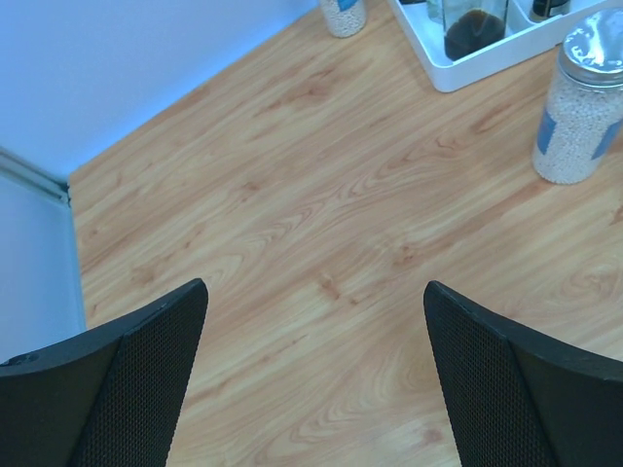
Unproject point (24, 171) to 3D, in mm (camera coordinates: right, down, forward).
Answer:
(-485, -107, 620)

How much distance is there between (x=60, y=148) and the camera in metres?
0.629

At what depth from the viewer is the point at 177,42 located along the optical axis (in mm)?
574

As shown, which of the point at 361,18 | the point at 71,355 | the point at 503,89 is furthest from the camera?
the point at 361,18

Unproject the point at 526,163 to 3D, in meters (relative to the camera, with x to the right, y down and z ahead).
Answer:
(0.215, -0.075, 0.390)

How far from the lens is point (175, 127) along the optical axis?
0.601 m

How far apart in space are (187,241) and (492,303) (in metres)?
0.373

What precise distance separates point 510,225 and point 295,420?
0.287m

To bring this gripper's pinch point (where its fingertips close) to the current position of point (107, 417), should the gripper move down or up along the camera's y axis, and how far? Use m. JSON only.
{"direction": "down", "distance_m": 0.018}

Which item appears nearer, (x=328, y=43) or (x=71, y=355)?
(x=71, y=355)

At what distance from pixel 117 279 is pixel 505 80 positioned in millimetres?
558

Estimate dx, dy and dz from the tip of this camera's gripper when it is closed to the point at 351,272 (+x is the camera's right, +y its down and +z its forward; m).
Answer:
(0.038, 0.019, 0.261)

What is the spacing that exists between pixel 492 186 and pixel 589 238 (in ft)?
0.327

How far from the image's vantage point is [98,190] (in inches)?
23.98

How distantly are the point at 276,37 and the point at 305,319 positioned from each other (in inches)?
17.73

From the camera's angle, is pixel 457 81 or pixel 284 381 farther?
pixel 457 81

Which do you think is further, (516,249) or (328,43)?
(328,43)

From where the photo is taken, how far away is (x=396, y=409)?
347mm

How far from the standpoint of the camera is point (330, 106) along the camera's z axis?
508 mm

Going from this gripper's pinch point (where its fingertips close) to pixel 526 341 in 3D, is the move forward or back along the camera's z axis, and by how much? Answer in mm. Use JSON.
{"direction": "back", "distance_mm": 63}

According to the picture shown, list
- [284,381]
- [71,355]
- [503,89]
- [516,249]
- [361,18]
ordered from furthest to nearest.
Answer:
[361,18] > [503,89] > [284,381] > [516,249] > [71,355]

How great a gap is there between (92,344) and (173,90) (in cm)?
63.8

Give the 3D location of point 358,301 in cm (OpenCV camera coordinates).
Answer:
(4.2, 6.7, 39.6)

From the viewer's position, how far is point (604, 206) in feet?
1.147

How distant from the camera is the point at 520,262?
0.357 metres

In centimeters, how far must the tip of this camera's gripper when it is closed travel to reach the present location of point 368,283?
25.8

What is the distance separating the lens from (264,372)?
0.402 m
